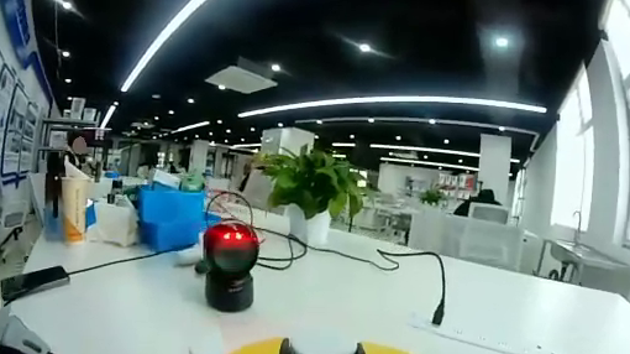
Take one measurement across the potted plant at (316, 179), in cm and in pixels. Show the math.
True size ≈ 22.4 cm
Opposite edges: (286, 206), (339, 160)
Apparent size = √((339 − 286)² + (206 − 160)²) = 70 px
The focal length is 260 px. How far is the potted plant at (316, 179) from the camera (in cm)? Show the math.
Distance from the camera = focal length × true size / apparent size = 260 × 22.4 / 70 = 83.2 cm
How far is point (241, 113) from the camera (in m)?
4.91
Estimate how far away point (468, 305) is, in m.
0.48
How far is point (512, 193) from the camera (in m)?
4.96
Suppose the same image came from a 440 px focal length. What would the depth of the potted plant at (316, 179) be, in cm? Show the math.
Distance from the camera = focal length × true size / apparent size = 440 × 22.4 / 70 = 140.8 cm
